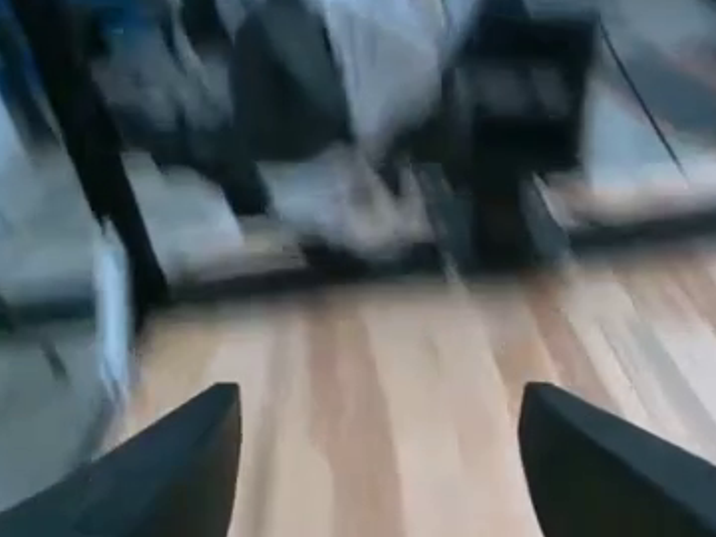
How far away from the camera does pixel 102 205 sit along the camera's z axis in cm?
61.1

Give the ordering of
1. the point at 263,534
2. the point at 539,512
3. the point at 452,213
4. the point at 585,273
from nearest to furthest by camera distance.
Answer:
1. the point at 539,512
2. the point at 263,534
3. the point at 585,273
4. the point at 452,213

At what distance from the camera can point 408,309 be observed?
0.63 m

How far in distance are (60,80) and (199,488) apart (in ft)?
1.83

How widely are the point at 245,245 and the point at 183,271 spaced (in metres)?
0.08

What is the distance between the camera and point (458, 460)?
458 millimetres

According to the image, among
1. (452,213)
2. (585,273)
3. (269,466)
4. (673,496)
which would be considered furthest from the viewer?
(452,213)

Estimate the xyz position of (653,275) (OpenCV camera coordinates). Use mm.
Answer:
(282, 7, 629)

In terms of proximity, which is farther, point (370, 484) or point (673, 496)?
point (370, 484)

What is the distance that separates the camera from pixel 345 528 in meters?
0.42

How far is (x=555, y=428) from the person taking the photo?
0.09m

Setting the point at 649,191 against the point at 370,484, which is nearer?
the point at 370,484

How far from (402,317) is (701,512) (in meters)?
0.56

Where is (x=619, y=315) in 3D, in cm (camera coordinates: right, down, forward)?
(23.1, 4.2, 58.0)

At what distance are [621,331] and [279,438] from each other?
1.001ft

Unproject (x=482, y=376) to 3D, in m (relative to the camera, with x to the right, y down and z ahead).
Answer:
(0.101, 0.090, 0.532)

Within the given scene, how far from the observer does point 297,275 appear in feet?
2.27

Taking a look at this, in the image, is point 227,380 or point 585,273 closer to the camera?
point 227,380

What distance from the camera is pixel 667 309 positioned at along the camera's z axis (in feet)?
1.90

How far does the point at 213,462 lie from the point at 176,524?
14mm

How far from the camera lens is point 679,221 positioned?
0.68 meters

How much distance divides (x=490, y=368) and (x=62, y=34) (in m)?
0.45

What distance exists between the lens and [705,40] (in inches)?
174.83
